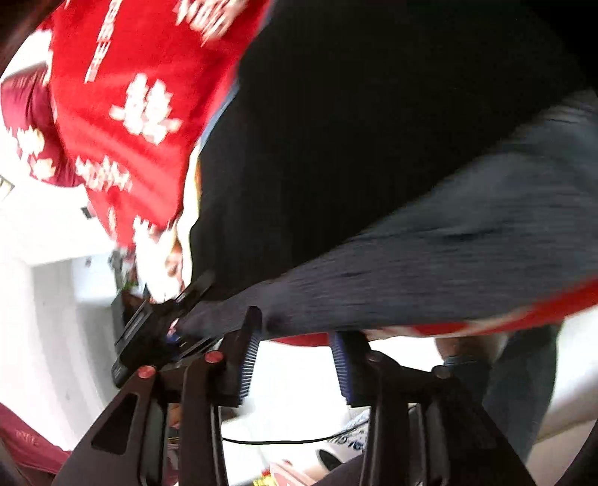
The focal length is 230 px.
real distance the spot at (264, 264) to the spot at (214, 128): 0.270 m
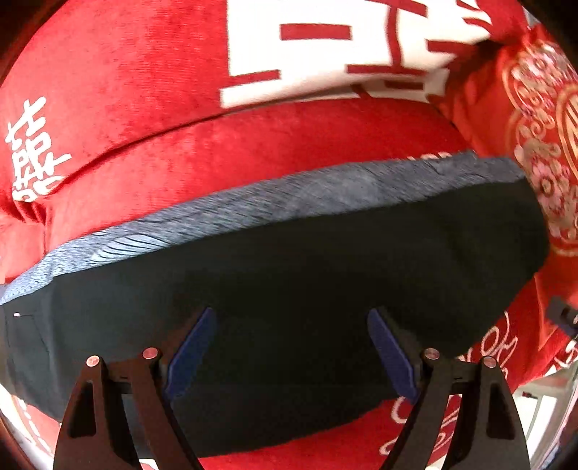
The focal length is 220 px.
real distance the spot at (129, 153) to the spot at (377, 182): 0.249 m
